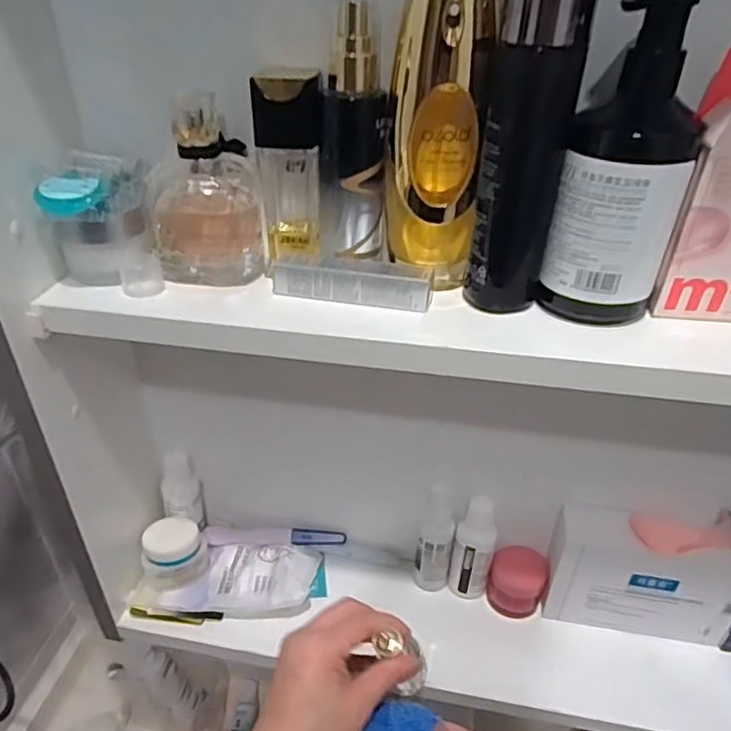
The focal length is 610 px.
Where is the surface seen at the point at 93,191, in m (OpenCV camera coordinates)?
(-0.154, -0.095, 0.352)

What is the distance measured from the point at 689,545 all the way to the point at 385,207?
32.8cm

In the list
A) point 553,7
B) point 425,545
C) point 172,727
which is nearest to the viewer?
point 553,7

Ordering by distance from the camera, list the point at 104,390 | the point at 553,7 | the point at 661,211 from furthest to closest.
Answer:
the point at 104,390 > the point at 661,211 > the point at 553,7

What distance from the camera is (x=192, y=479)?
53.8 cm

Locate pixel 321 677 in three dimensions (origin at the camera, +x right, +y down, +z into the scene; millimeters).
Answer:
(-26, 181, 330)

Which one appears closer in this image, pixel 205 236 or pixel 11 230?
pixel 11 230

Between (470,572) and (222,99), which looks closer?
(222,99)

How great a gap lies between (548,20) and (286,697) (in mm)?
364

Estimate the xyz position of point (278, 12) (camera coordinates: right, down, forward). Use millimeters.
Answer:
(-53, -203, 390)

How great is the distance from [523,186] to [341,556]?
36.7cm

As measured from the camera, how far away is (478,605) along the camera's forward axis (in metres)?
0.526

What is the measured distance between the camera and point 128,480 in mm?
495

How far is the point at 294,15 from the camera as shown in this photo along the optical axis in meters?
0.390

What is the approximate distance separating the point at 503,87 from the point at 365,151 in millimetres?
80

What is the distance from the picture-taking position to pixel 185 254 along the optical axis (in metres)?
0.409

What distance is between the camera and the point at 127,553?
506 mm

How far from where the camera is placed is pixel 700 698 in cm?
46.0

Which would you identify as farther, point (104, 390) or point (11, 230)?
point (104, 390)

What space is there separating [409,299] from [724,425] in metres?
0.289

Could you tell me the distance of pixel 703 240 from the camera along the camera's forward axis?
1.110 feet

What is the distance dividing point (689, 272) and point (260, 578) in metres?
0.398

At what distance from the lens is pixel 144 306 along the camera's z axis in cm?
37.3
